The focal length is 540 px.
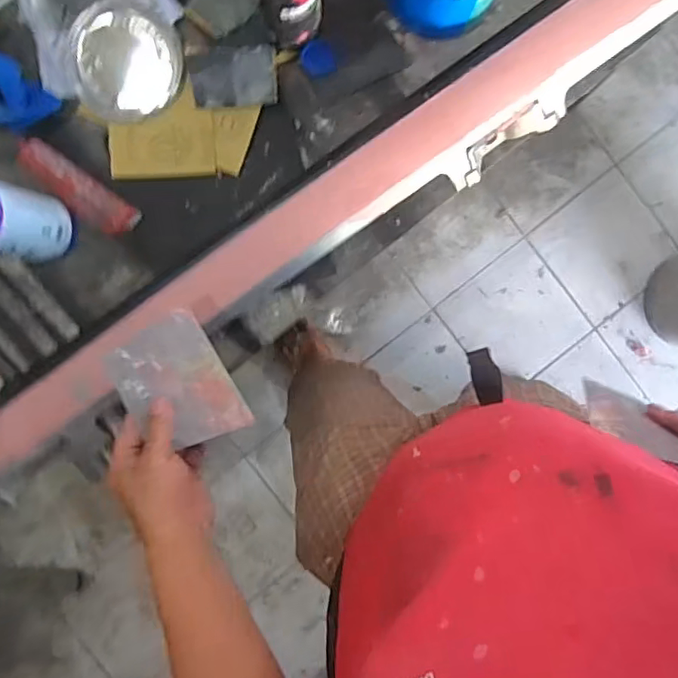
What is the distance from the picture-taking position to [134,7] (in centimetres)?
73.4

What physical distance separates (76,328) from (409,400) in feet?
2.781

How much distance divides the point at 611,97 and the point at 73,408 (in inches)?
54.73

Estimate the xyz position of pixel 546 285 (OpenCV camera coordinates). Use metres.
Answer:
(0.541, -0.141, 1.357)

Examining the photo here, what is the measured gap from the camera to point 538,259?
135.3 centimetres

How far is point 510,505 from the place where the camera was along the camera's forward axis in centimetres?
32.5

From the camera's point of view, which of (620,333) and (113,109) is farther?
(620,333)

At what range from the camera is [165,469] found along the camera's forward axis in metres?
0.497

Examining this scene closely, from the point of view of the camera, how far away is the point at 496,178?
133.8 cm

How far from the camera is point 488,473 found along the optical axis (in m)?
0.354

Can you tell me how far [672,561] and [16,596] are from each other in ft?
5.031

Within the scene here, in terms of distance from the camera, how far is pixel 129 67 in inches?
29.40

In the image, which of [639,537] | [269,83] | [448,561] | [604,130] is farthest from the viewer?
[604,130]

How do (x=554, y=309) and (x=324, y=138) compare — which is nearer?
(x=324, y=138)

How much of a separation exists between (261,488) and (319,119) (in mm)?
957

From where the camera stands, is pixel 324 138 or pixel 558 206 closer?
pixel 324 138

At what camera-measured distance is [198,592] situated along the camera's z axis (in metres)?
0.465

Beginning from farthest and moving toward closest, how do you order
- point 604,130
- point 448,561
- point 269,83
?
point 604,130 → point 269,83 → point 448,561

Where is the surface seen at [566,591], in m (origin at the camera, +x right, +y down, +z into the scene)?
(0.112, 0.121, 0.263)

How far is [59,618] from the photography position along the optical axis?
144.8cm

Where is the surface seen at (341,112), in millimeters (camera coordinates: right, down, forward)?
(7, -318, 740)

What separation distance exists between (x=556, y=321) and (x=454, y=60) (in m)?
0.822

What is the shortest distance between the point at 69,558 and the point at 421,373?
3.310 ft
